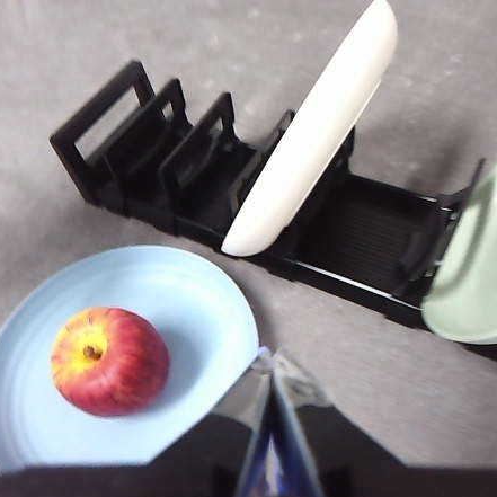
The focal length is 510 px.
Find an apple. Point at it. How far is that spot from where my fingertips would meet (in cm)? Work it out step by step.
Where the fingertips would meet: at (272, 366), depth ≈ 13.4 cm
Apple: at (112, 361), depth ≈ 30.6 cm
Ahead = object depth - fingertip depth = 30.6 - 13.4 = 17.2 cm
Right of the fingertips ≈ -9.6 cm
Down from the fingertips ≈ 3.0 cm
Straight-line distance = √(ahead² + right² + down²) = √(17.2² + (-9.6)² + 3.0²) = 19.9 cm
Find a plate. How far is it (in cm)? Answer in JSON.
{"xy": [191, 310], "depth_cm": 39.8}
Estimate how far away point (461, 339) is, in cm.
28.7
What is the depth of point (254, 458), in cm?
9.3
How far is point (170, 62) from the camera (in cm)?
60.0
